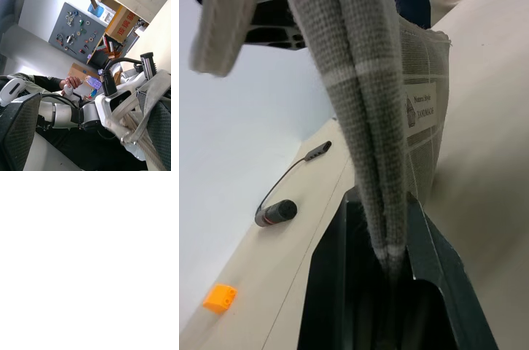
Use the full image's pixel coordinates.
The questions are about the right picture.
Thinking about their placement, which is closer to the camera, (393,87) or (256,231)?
(393,87)

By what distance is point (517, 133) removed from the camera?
21.2 centimetres

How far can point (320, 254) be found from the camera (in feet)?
0.210

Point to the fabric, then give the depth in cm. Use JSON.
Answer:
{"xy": [377, 109], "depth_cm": 5.7}

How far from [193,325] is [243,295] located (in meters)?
0.190

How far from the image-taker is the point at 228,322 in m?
0.417

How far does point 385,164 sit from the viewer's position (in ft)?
0.191

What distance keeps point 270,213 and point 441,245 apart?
474 millimetres

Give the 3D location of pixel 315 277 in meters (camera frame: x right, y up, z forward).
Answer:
(-0.008, -0.021, 0.058)

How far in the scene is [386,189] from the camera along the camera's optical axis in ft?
0.190

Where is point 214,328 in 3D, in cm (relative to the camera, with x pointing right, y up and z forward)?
(-22.1, -24.3, 44.6)

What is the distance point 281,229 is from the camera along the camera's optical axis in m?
0.523

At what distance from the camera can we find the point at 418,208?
7.6 centimetres

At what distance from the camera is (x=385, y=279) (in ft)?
0.200

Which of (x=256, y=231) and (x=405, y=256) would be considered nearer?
(x=405, y=256)

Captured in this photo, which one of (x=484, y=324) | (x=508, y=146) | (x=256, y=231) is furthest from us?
(x=256, y=231)

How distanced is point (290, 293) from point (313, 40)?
32.1 centimetres

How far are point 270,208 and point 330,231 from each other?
47.1 cm
